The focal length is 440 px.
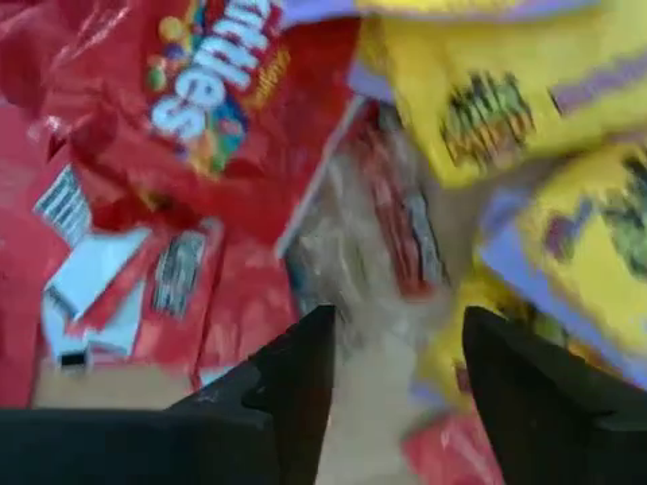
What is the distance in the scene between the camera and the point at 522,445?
0.228 ft

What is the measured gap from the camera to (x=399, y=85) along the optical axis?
12.3 centimetres

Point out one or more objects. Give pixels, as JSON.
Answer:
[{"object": "small clear-wrapped red sweet", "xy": [375, 236]}]

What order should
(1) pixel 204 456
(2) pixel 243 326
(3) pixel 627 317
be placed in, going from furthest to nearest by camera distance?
1. (2) pixel 243 326
2. (3) pixel 627 317
3. (1) pixel 204 456

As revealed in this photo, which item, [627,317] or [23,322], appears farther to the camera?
[23,322]

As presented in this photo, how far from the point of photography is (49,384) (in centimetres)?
18.8

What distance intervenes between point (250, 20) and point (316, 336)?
0.297 feet

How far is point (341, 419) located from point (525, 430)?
105mm

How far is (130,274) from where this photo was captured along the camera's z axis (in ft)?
0.52

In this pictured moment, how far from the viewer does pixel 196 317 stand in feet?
0.50

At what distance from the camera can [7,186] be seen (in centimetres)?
17.3

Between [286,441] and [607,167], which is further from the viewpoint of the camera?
[607,167]

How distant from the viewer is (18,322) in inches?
7.19

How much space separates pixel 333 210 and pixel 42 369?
0.463 feet

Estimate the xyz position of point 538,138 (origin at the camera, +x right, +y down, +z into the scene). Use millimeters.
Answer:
(60, -29, 119)

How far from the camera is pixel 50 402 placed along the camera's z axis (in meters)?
0.19

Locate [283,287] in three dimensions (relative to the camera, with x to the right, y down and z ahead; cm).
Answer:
(-1.3, 1.5, 15.0)

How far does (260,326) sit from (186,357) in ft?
0.09
